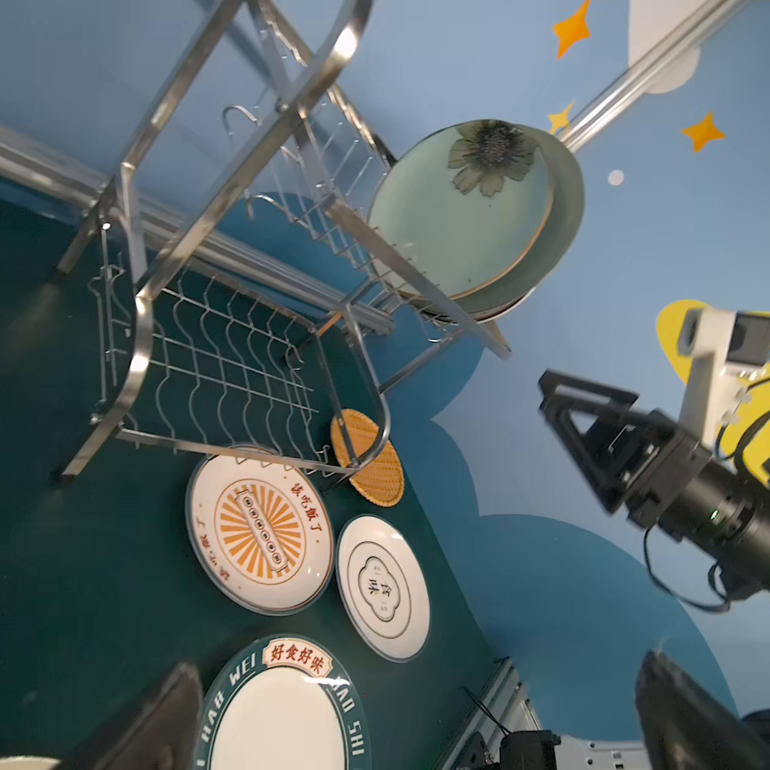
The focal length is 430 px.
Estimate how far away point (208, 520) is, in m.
0.449
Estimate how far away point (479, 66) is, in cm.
58.6
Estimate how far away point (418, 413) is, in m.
0.928
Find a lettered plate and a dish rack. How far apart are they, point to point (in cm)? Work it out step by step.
Lettered plate: pixel (258, 520), depth ≈ 50.3 cm
Dish rack: pixel (215, 380), depth ≈ 53.2 cm
Difference in the image plane ≈ 16.6 cm
Depth difference = 53.2 - 50.3 = 2.9 cm
Total distance = √(difference in the image plane² + depth difference²) = √(16.6² + 2.9²) = 16.9 cm
